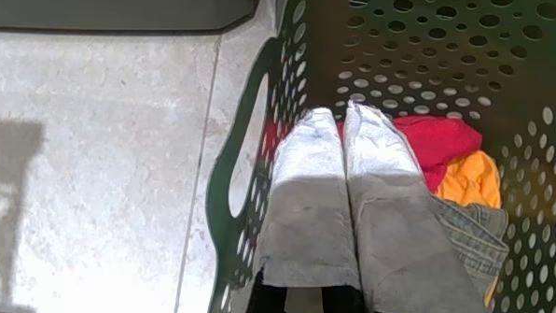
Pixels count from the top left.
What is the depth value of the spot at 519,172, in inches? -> about 23.5 inches
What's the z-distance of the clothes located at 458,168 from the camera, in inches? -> about 24.7 inches
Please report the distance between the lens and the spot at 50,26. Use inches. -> about 30.7 inches
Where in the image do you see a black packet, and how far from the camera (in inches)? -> No black packet in view, so I can't say.
